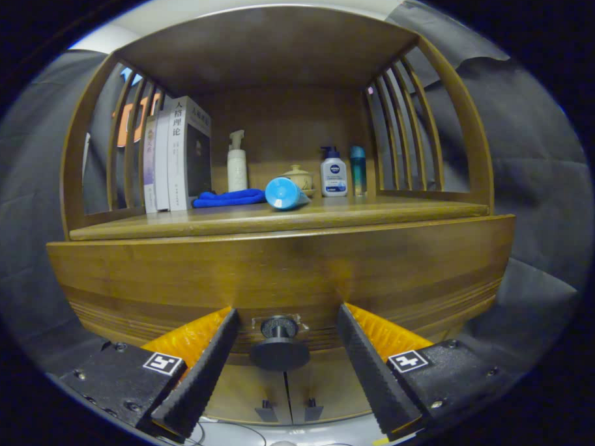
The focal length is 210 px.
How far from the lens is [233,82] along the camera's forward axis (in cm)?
41.8

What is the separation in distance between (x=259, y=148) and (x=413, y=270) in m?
0.473

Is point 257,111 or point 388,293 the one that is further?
point 257,111

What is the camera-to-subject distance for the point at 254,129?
0.489 m

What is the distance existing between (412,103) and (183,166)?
45.8cm

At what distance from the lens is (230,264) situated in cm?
13.2

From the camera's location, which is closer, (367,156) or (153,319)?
(153,319)

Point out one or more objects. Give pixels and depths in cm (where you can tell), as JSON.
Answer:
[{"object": "wooden cabinet", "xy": [282, 264], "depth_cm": 13.5}, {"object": "slim teal bottle", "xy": [358, 170], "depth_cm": 51.6}, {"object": "white pump bottle", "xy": [236, 163], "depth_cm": 45.8}, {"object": "small lidded ceramic jar", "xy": [300, 178], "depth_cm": 44.6}, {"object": "dark pump", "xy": [332, 153], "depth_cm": 48.8}, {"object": "small dark round knob", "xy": [279, 345]}]

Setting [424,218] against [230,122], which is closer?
[424,218]

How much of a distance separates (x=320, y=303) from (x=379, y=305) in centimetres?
4.9

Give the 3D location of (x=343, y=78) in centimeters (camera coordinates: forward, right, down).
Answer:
(42.9, 12.6, -44.1)

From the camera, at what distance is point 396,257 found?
0.469 feet

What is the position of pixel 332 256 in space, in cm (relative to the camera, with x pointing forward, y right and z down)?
(13.7, 2.3, 2.5)

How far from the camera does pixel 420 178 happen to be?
340 millimetres

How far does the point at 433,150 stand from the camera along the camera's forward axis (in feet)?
0.939

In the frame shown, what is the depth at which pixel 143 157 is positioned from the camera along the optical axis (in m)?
0.325

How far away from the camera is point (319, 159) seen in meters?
0.517

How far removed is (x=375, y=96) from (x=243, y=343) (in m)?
0.634
